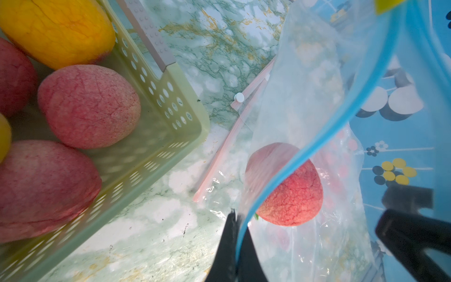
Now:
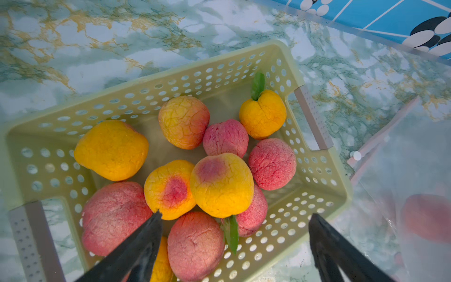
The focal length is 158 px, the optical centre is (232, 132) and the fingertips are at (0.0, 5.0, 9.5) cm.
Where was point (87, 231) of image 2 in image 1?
out of view
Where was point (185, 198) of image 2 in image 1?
out of view
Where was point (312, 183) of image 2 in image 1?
[179, 129]
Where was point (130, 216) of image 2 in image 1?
out of view
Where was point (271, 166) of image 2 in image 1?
[67, 103]
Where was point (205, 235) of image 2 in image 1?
out of view
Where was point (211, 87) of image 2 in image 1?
out of view
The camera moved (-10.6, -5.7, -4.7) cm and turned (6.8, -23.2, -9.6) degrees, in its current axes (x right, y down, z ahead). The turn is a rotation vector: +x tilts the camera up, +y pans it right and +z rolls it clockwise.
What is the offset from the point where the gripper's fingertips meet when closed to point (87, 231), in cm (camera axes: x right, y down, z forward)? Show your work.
Match in image 1: out of view, so can't triangulate
Estimated depth ~ 15.8 cm
Right of the camera ~ -14.5 cm
Down from the camera ~ 9.3 cm
From the fingertips = (right, down, depth) - fingertips = (-14.5, 9.3, 15.8) - (0.0, 5.0, 9.5) = (-14.5, 4.3, 6.3) cm
Between the fingers? no
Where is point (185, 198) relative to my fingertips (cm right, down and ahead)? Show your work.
Match in image 1: out of view, so can't triangulate
Estimated depth ~ 18.1 cm
Right of the camera ~ -5.4 cm
Down from the camera ~ 7.0 cm
From the fingertips = (right, down, depth) - fingertips = (-5.4, 7.0, 18.1) - (0.0, 5.0, 9.5) = (-5.4, 2.0, 8.6) cm
Between the fingers? no
